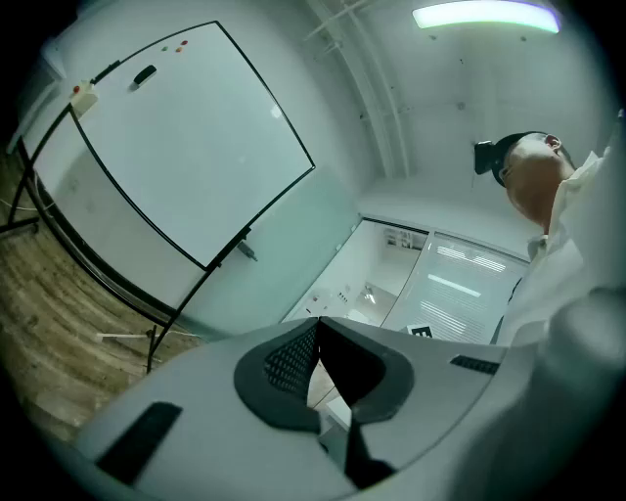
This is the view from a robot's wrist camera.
Could you figure out which of pixel (383, 149) and pixel (340, 121) is farther away? Reply in plain English.
=> Comparing how far pixel (383, 149) and pixel (340, 121) are from the camera, the farther is pixel (383, 149).
Could you figure out which of pixel (192, 233) and pixel (328, 135) is farther away? Reply in plain English.
=> Comparing how far pixel (192, 233) and pixel (328, 135) are from the camera, the farther is pixel (328, 135).
Could you figure out which of pixel (244, 275) and pixel (374, 200) is farther away? Reply in plain English.
=> Comparing how far pixel (244, 275) and pixel (374, 200) are from the camera, the farther is pixel (374, 200).
What distance is pixel (258, 306) from the camera at? Reply in plain English.
=> From where the picture was taken, pixel (258, 306) is about 1.52 m away.
